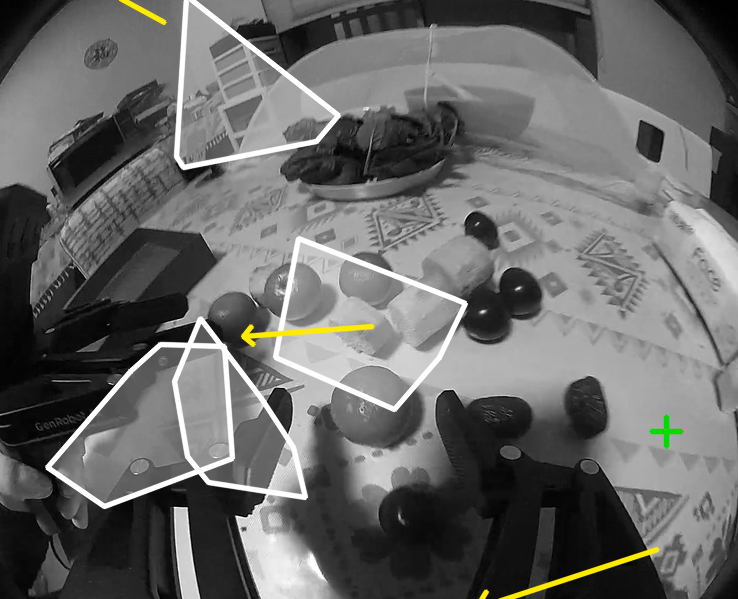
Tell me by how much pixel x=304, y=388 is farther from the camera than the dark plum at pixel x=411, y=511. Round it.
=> approximately 0.07 m
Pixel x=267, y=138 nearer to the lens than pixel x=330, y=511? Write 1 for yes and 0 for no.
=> 0
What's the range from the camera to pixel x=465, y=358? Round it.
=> approximately 0.14 m
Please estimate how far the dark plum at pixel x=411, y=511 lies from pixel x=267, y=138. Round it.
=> approximately 0.56 m
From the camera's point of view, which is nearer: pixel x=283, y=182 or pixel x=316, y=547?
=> pixel x=316, y=547
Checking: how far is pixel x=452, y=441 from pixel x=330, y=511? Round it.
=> approximately 0.07 m
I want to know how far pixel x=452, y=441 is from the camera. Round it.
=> approximately 0.09 m
